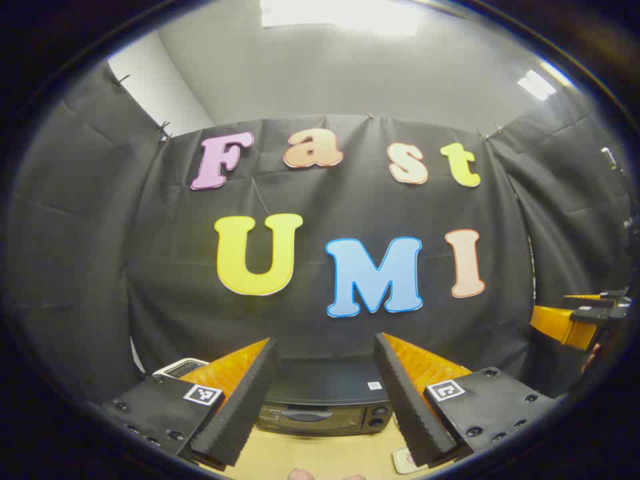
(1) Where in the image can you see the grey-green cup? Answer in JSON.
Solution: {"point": null}
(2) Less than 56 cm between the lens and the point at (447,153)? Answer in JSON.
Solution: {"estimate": false}
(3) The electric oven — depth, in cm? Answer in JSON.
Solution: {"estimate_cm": 35.0}
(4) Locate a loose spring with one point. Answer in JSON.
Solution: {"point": null}
